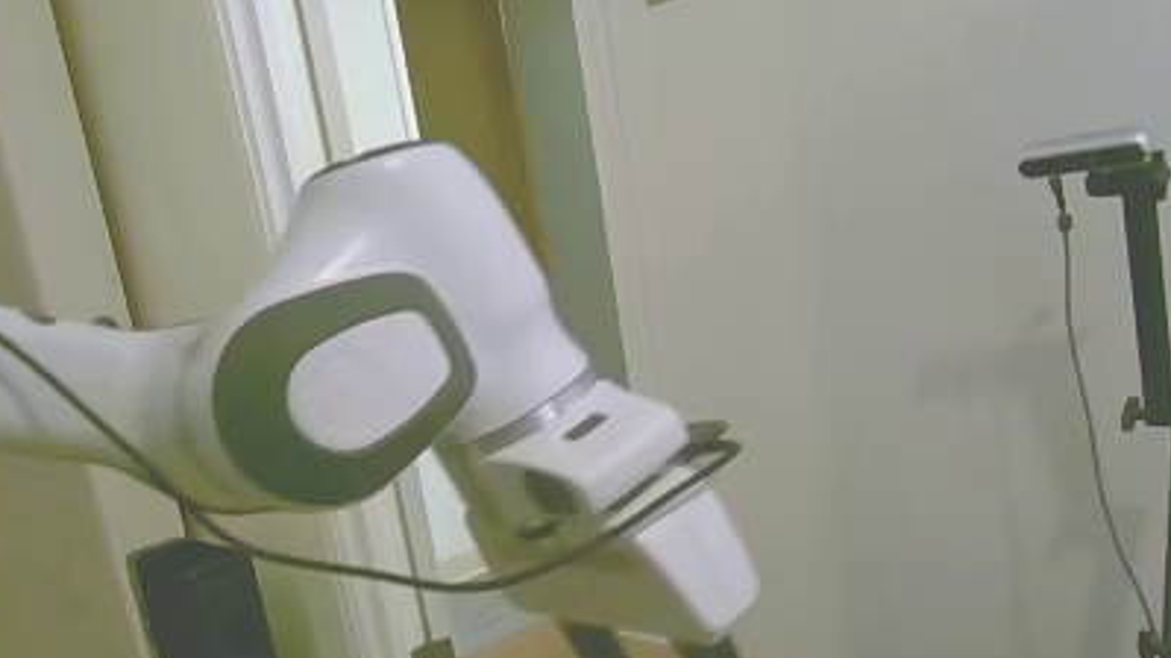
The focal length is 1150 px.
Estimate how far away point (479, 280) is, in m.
0.51
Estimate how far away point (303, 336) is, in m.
0.45
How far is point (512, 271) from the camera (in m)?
0.52
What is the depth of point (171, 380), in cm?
49.6
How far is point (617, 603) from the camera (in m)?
0.57
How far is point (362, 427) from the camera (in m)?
0.46
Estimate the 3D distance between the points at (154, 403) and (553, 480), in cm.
18.2
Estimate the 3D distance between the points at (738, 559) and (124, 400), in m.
0.29
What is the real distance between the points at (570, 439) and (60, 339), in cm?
22.5
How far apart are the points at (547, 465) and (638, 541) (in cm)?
5.3
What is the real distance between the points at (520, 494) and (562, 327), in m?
0.08
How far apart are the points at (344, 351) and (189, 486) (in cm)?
13.0
